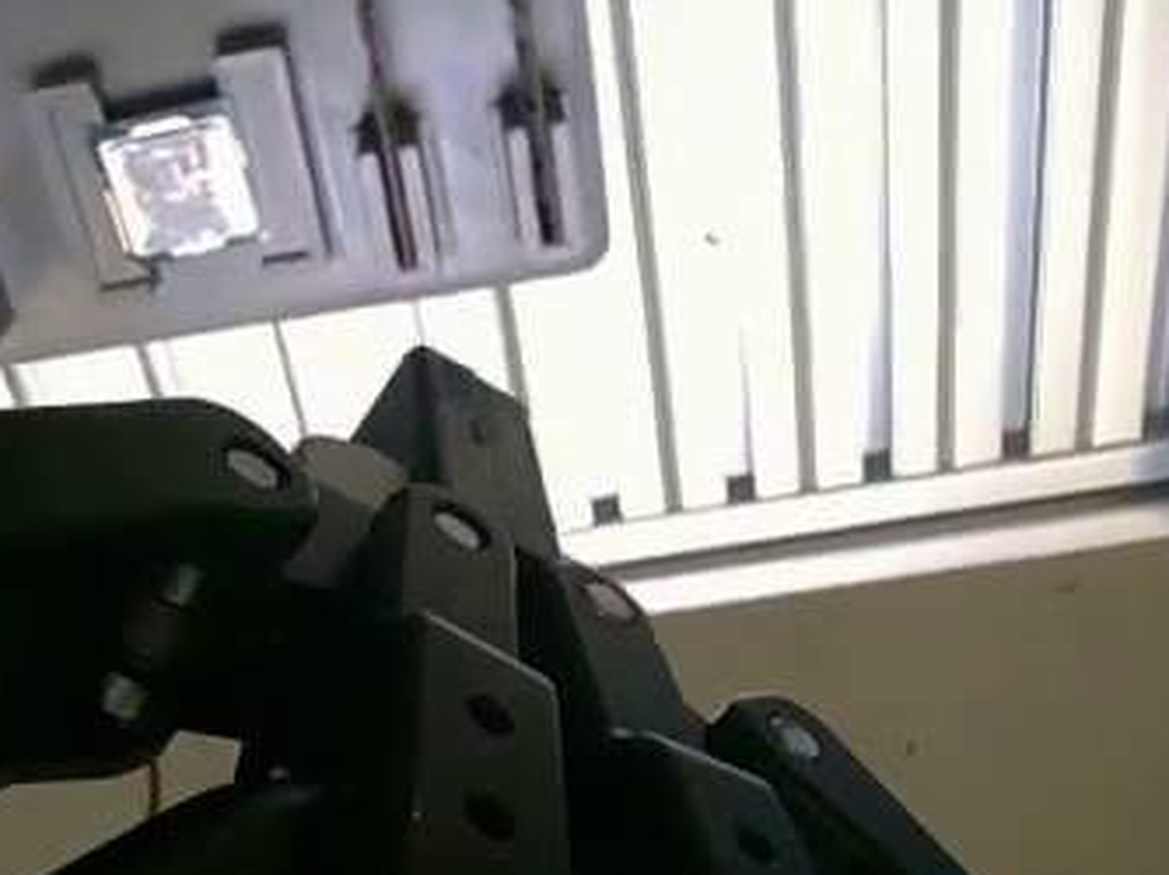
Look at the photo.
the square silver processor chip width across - 3.5 centimeters.
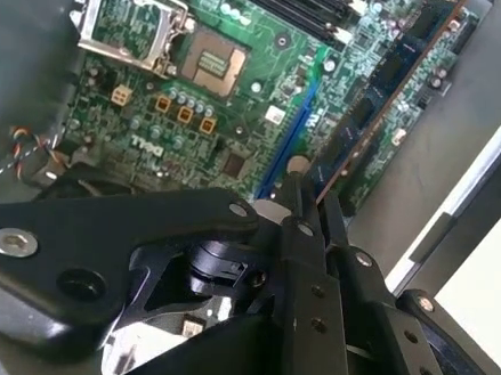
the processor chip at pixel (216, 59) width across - 4.0 centimeters.
